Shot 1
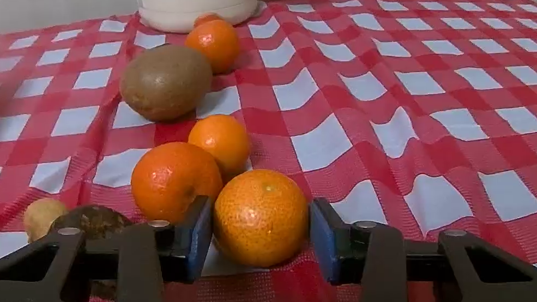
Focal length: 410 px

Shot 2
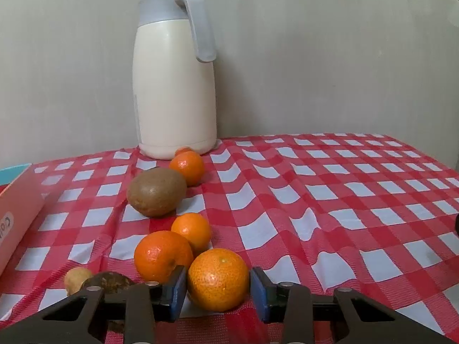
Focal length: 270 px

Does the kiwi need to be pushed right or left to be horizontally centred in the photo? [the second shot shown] right
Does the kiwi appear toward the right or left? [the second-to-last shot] left
